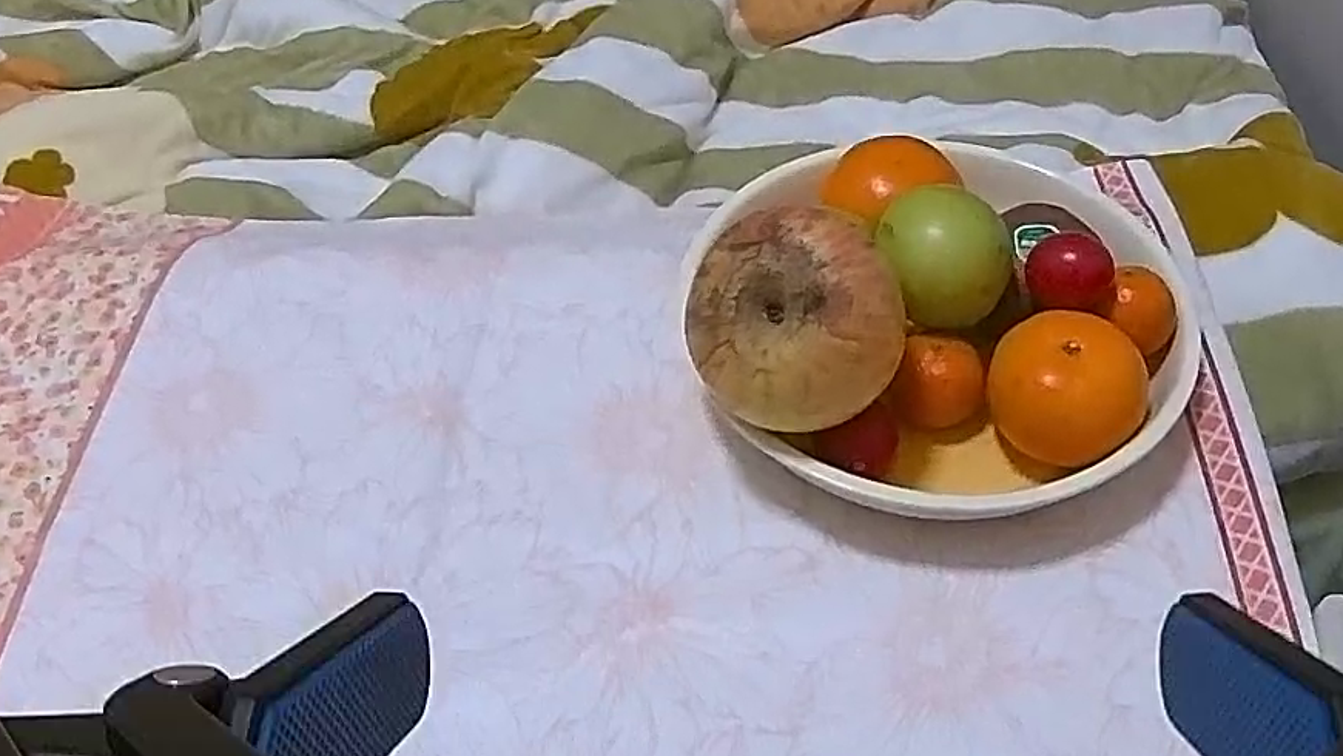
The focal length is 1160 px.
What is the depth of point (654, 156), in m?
0.843
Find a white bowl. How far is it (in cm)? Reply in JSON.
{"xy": [833, 479], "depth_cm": 37.6}
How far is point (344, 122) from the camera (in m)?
0.878
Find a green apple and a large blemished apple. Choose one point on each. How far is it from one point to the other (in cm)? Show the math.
Green apple: at (944, 243), depth: about 41.0 cm
Large blemished apple: at (790, 312), depth: about 35.9 cm
Difference in the image plane: about 6.1 cm
Depth difference = 41.0 - 35.9 = 5.1 cm
Distance = sqrt(difference in the image plane^2 + depth difference^2) = sqrt(6.1^2 + 5.1^2) = 8.0 cm
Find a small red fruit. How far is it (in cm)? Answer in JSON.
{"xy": [1073, 270], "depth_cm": 41.3}
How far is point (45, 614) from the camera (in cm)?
36.1
